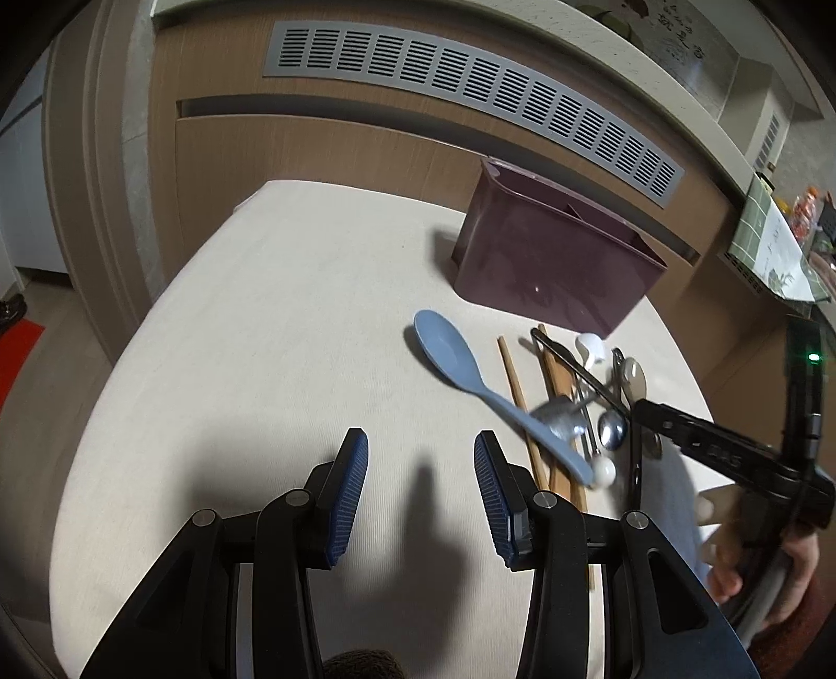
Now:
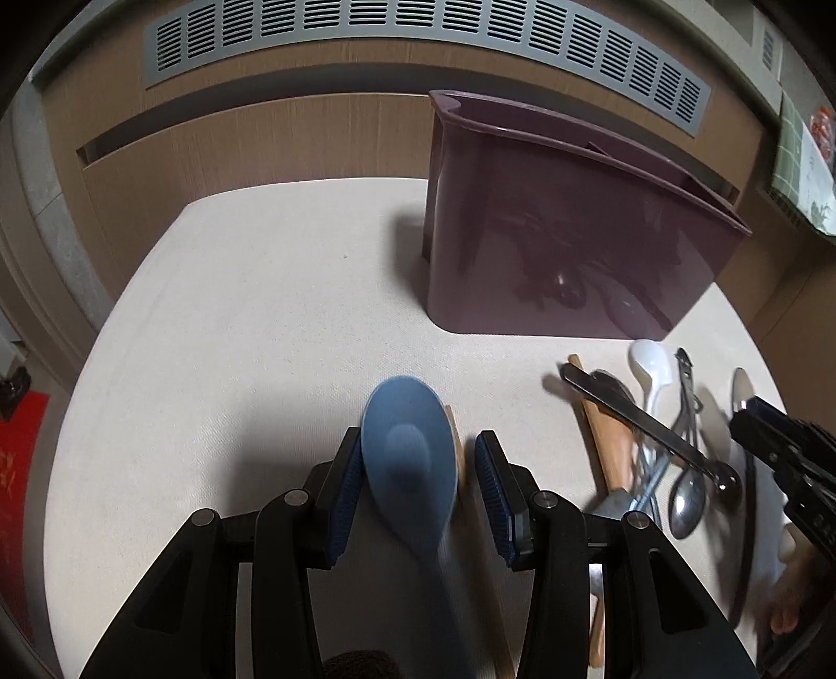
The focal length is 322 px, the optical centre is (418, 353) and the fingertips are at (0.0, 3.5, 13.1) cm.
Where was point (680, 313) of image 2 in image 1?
[616, 322]
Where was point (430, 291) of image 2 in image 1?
[458, 277]
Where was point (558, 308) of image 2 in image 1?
[534, 304]
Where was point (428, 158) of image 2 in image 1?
[469, 199]
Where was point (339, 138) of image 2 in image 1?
[401, 166]
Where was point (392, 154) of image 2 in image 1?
[434, 187]
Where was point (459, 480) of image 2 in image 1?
[472, 364]
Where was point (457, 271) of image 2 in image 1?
[476, 269]
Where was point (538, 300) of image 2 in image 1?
[522, 296]
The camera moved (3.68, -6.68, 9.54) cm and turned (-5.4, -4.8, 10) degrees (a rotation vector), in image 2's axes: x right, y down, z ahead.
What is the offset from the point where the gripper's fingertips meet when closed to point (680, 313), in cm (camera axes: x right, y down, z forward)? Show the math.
Match in image 1: (616, 322)
Lens distortion: too large to triangulate
Estimated depth ≈ 15.6 cm
Right of the camera ≈ 16.9 cm
Down from the camera ≈ -2.6 cm
Offset = (right, down, depth) - fingertips = (16.9, -2.6, 15.6) - (0.0, 3.5, 13.1) = (16.9, -6.1, 2.5) cm
Would closing now pinch that exact spot? no
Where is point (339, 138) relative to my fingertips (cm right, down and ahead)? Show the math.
Match in image 1: (401, 166)
Lens distortion: too large to triangulate
Estimated depth ≈ 24.0 cm
Right of the camera ≈ -7.2 cm
Down from the camera ≈ -19.6 cm
Offset = (right, down, depth) - fingertips = (-7.2, -19.6, 24.0) - (0.0, 3.5, 13.1) = (-7.2, -23.1, 10.9) cm
Would closing now pinch that exact spot? no
